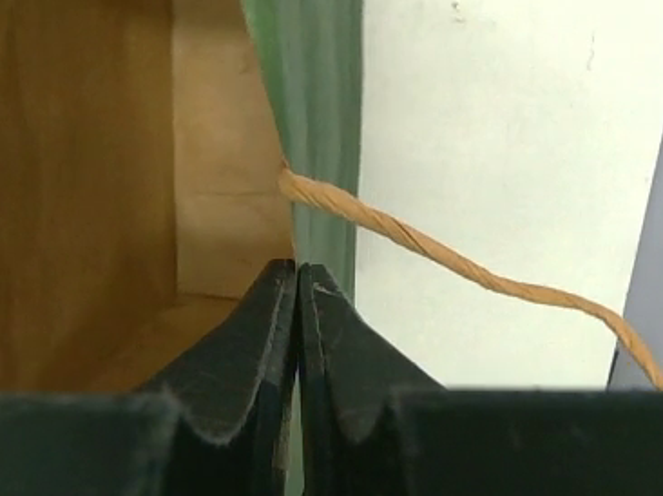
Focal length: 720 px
What's the z-distance of the spot at pixel x=227, y=29 from the camera (metres)? Return JSON.
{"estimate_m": 0.385}
Estimate depth: the spot at pixel x=321, y=352. I need it in metres. Return JSON.
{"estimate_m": 0.095}
If I'm looking through this camera, how far away is the spot at pixel x=276, y=295 (metres)? Return JSON.
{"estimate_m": 0.118}
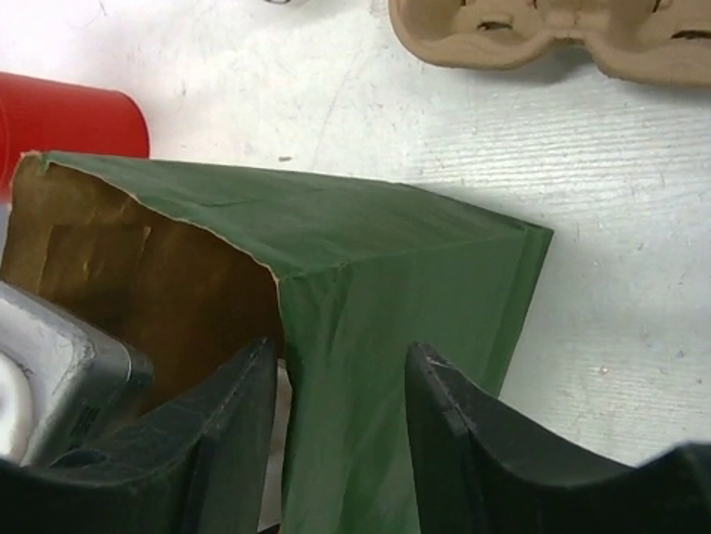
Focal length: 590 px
What's the z-distance of the spot at pixel x=264, y=87 from the camera (metres)? Return JSON.
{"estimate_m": 0.463}
Estimate depth: the spot at pixel x=52, y=417. I need it in metres. Return JSON.
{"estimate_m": 0.112}
If I'm looking through this camera, how far away is the spot at pixel x=60, y=207 (metres)? Return JSON.
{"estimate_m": 0.208}
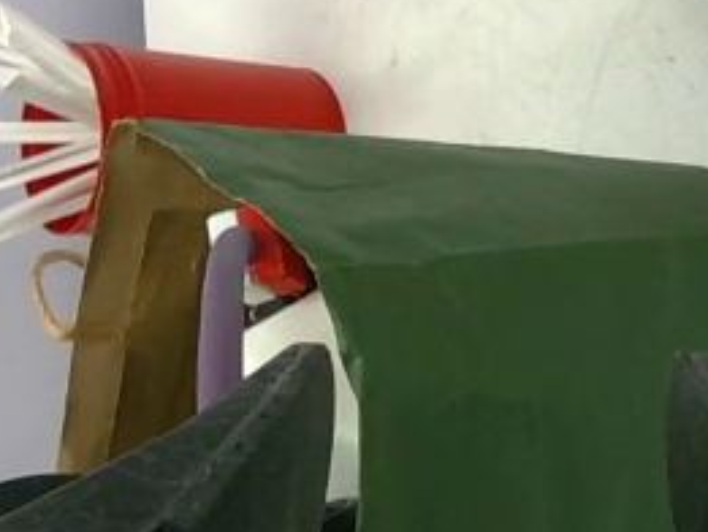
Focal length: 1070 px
What's the z-distance of the spot at pixel x=288, y=430 from the camera (metres)? Return JSON.
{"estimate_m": 0.123}
Estimate depth: the spot at pixel x=668, y=99. I need it in metres. Return JSON.
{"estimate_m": 0.462}
If I'm looking through this camera, how far away is the spot at pixel x=590, y=229 (metres)? Return JSON.
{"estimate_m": 0.242}
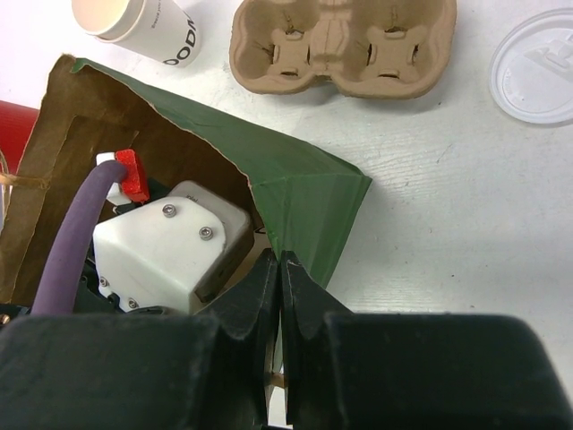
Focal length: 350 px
What's the z-distance of the spot at pixel x=379, y=227 from the camera (metres)? Return JSON.
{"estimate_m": 0.367}
Estimate depth: the spot at pixel x=412, y=24. I need it in metres. Return JSON.
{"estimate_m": 0.332}
If I'm looking through this camera, how far away is the spot at pixel x=537, y=277 (metres)? Return JSON.
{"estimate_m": 0.313}
